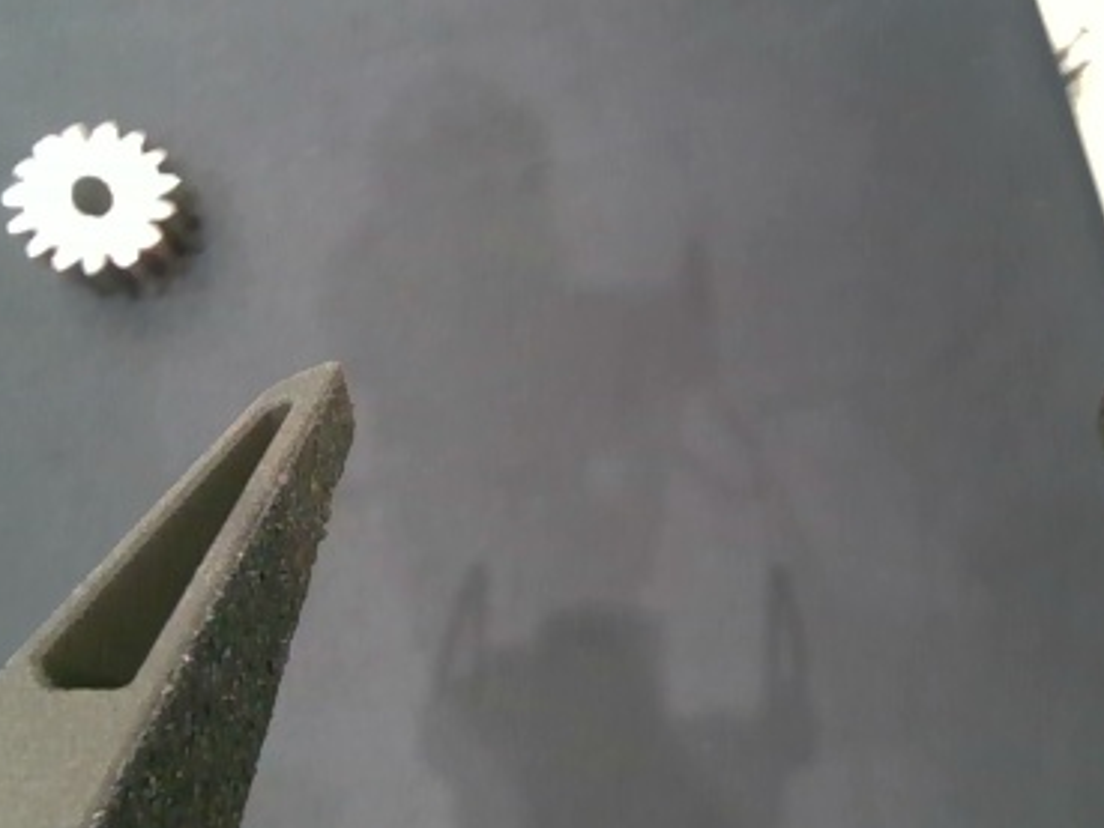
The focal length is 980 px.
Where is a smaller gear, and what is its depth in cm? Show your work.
Pixel: (94, 195)
Opposite edges: (88, 130), (97, 274)
Size in the image = √((97 - 88)² + (274 - 130)²) = 144 px
True size ≈ 4.8 cm
Depth = focal length × true size / size in the image = 980 × 4.8 / 144 = 32.7 cm
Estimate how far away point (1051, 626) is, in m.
0.35
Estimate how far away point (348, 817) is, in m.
0.32
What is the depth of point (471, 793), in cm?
32.3
